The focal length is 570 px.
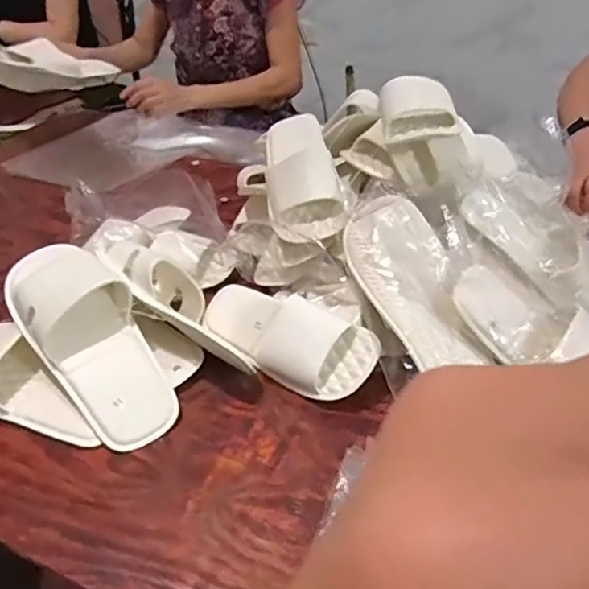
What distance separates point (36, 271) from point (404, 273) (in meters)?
0.428

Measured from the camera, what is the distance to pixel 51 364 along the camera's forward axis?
2.049 feet

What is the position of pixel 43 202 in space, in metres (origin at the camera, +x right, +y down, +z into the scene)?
(-0.448, -0.164, 1.021)

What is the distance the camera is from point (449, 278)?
0.659 meters

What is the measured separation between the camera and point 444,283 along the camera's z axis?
0.660 m

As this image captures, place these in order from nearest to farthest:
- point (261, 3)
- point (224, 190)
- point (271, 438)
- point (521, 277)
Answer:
point (271, 438) < point (521, 277) < point (224, 190) < point (261, 3)

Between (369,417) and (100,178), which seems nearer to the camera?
(369,417)

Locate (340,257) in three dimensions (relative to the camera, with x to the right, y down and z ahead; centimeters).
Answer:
(5.6, -4.6, 69.9)

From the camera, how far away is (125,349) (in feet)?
2.122

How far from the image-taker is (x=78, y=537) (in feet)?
1.726

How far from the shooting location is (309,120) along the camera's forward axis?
0.807 meters

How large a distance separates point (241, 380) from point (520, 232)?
1.204 ft

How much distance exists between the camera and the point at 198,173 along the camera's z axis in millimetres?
1144

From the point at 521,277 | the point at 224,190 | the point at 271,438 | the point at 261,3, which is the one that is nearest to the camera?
the point at 271,438

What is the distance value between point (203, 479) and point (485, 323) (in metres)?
0.342

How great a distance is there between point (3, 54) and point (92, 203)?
477mm

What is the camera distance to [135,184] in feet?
3.337

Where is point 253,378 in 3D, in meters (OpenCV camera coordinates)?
(-0.049, 0.099, 0.672)

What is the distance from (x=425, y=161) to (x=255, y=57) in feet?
2.242

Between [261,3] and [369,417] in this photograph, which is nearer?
[369,417]

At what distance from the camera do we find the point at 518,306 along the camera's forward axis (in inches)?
26.25

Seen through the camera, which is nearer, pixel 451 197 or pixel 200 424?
pixel 200 424

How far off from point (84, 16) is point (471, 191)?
1.869m
